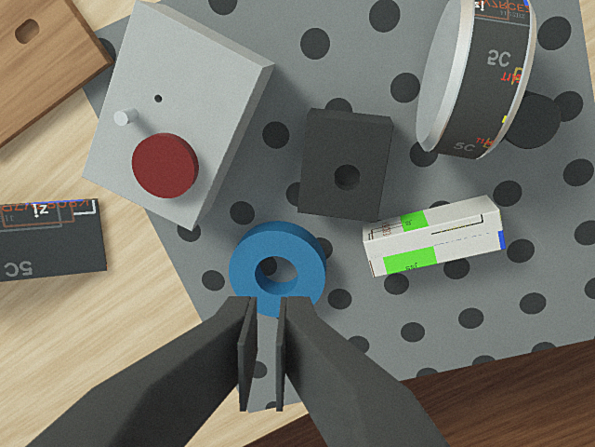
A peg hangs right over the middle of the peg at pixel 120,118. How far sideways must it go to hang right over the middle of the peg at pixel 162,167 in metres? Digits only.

0.035

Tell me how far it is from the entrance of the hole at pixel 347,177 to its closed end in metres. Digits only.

0.009

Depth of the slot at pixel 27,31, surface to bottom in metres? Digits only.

0.005

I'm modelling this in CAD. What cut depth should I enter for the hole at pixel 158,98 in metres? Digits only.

0.008

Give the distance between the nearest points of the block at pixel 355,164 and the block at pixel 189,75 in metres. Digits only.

0.033

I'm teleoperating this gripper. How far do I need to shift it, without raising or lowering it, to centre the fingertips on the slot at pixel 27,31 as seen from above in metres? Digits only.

0.208

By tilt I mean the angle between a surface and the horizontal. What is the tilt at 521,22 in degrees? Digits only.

41

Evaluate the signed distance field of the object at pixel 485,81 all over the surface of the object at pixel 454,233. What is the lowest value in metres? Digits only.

0.042

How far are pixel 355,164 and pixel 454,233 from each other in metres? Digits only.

0.078

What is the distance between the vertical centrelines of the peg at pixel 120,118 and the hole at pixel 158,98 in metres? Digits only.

0.020

